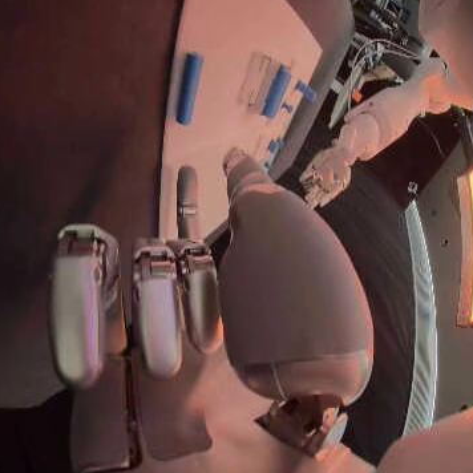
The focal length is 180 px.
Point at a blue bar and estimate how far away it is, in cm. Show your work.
Position in the image: (189, 87)
Endpoints: (182, 123), (195, 53)
Apparent span = √((195 - 182)² + (123 - 53)²) = 71 px
Actual span ≈ 4.8 cm
Distance from the camera = focal length × actual span / apparent span = 180 × 4.8 / 71 = 12.2 cm
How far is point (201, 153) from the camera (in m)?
0.220
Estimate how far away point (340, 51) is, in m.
0.415
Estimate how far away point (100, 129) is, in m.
0.106
